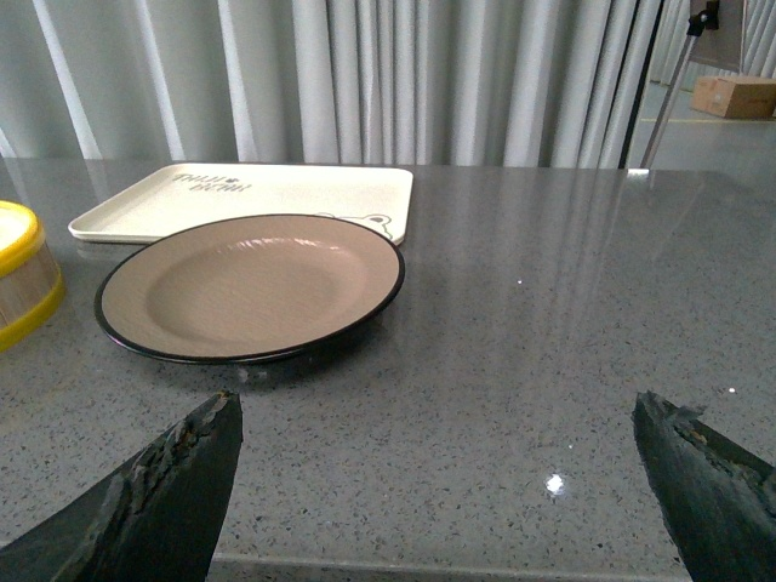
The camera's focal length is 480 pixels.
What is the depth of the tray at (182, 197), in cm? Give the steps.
Physical size ~ 38.0 cm
Edge pixels: (101, 203), (408, 203)
Size in the image = 408 - 101 = 307 px
Depth = focal length * physical size / size in the image = 480 * 38.0 / 307 = 59.4 cm
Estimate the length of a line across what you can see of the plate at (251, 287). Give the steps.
Physical size ~ 21.5 cm
Edge pixels: (96, 300), (402, 278)
Size in the image = sqrt((402 - 96)**2 + (300 - 278)**2) = 307 px
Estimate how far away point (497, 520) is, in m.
0.241
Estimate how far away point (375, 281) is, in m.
0.373
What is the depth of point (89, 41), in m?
0.741
